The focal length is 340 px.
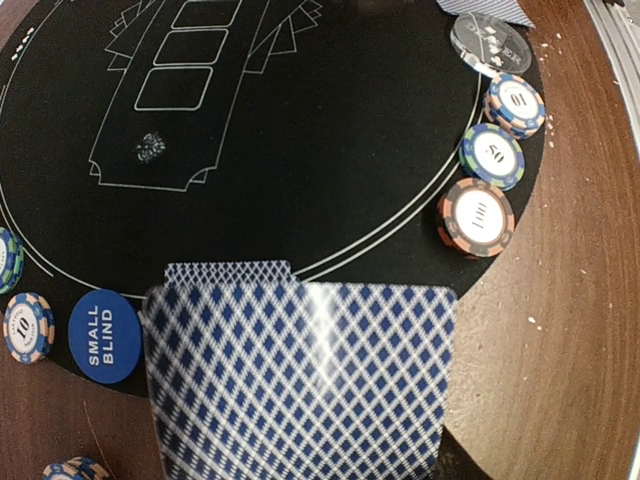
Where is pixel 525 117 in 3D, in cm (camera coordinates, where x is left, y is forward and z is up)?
(-11.5, 16.4, 7.8)

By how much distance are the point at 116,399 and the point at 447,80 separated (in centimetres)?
26.3

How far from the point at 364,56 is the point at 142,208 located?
6.11 inches

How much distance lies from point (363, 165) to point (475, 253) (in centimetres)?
7.0

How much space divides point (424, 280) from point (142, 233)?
0.472 ft

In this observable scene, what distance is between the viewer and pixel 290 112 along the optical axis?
0.17 metres

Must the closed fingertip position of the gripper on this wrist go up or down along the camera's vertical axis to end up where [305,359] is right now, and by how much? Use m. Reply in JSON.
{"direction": "up", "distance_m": 0.034}

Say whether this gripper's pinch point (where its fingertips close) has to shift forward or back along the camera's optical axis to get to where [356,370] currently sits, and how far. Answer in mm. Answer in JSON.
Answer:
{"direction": "back", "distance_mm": 34}

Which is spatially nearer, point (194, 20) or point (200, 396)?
point (200, 396)

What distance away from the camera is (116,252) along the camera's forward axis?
0.501 ft

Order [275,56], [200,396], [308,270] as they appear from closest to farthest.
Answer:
[200,396] < [308,270] < [275,56]

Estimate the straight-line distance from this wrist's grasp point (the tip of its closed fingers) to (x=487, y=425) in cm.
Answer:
10.5

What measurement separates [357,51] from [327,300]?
18.1 cm

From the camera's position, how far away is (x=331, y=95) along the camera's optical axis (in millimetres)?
175

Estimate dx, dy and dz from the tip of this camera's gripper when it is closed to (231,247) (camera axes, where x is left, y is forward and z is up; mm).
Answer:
(48, 63, 54)

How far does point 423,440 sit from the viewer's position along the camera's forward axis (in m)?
0.06

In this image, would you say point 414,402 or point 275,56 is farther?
point 275,56

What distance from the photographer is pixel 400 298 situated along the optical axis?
0.06m

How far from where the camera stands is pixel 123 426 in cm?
13.8

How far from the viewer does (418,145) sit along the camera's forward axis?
0.560 feet

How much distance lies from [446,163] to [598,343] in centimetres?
14.8

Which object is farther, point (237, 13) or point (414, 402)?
point (237, 13)

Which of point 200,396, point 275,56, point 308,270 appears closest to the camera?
point 200,396

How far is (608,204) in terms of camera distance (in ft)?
0.58

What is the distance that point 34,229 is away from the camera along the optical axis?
15.3 cm

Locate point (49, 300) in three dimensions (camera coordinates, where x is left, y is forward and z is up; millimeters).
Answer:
(160, 145, -29)

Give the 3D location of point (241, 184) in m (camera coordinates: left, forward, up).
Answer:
(0.044, 0.162, 0.033)
